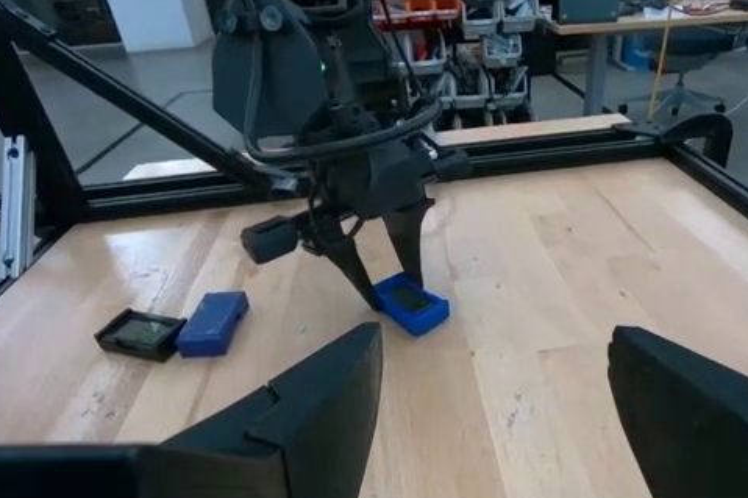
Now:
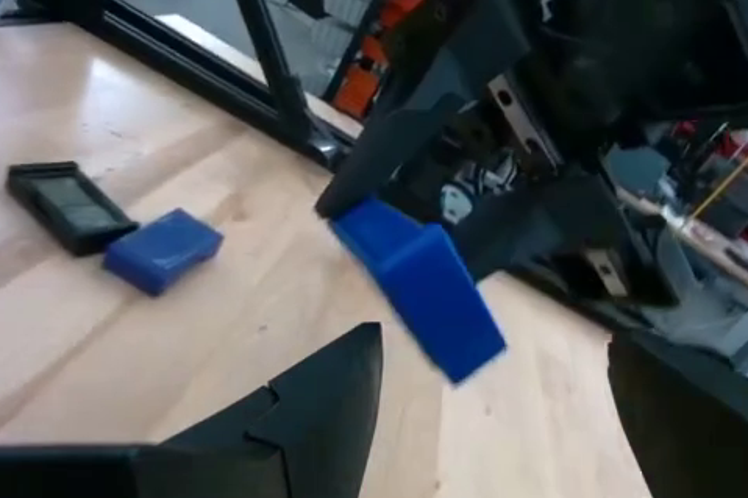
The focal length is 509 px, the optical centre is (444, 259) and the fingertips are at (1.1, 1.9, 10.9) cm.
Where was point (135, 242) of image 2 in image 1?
[188, 330]
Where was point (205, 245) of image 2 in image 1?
[234, 305]
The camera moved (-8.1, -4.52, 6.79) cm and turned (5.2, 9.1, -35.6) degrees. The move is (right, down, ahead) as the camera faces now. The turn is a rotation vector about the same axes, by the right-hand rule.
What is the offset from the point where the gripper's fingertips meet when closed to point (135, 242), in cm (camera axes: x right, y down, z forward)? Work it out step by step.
In image 1: (188, 330)
Lens distortion: small
With the camera's turn undone = (188, 330) rotated by (-5.2, -9.1, 35.6) degrees = (74, 178)
Parallax in y = 178 - 242 = -64 px
Pixels from centre = 178 - 259 = -81 px
Depth = (focal length * move down - pixels from centre * move ahead) / parallax = (509 * (-4.52) - (-81) * 6.79) / (-64) = (-2300.68 - (-549.99)) / (-64) = -1750.69 / (-64) = 27.4 cm
Right of the camera = (x - centre x) * depth / focal length = (135 - 444) * 27.4 / 509 = -16.6 cm
Down from the camera = (y - centre y) * depth / focal length = (242 - 259) * 27.4 / 509 = -0.9 cm
From the fingertips = (right, down, depth) - fingertips = (-16.6, -0.9, 27.4) - (1.1, 1.9, 10.9) = (-17.7, -2.8, 16.5) cm
Is that point where the fingertips would close? no
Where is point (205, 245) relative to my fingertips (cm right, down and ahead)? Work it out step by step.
In image 1: (234, 305)
Lens distortion: small
With the camera's turn undone = (234, 305) rotated by (-5.2, -9.1, 35.6) degrees = (136, 186)
Parallax in x = 136 - 205 = -69 px
Pixels from centre = 136 - 444 = -308 px
Depth = (focal length * move right - pixels from centre * move ahead) / parallax = (509 * (-8.1) - (-308) * 6.79) / (-69) = (-4122.9 - (-2091.32)) / (-69) = -2031.58 / (-69) = 29.4 cm
Right of the camera = (x - centre x) * depth / focal length = (205 - 444) * 29.4 / 509 = -13.8 cm
Down from the camera = (y - centre y) * depth / focal length = (245 - 259) * 29.4 / 509 = -0.8 cm
From the fingertips = (right, down, depth) - fingertips = (-13.8, -0.8, 29.4) - (1.1, 1.9, 10.9) = (-14.9, -2.7, 18.5) cm
Is that point where the fingertips would close? no
